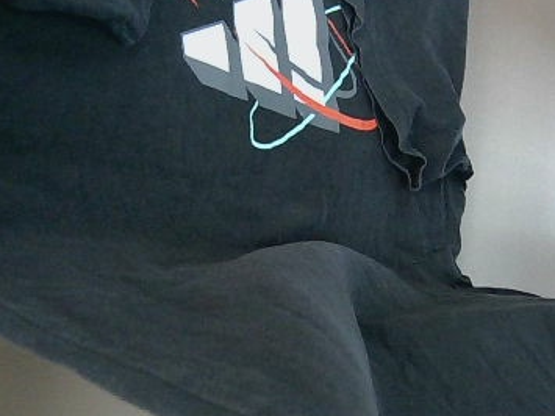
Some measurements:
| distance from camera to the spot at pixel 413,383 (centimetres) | 25 |
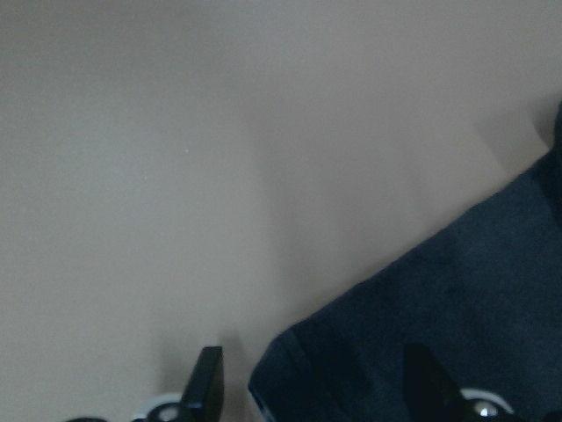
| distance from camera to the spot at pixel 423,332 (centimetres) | 18 |
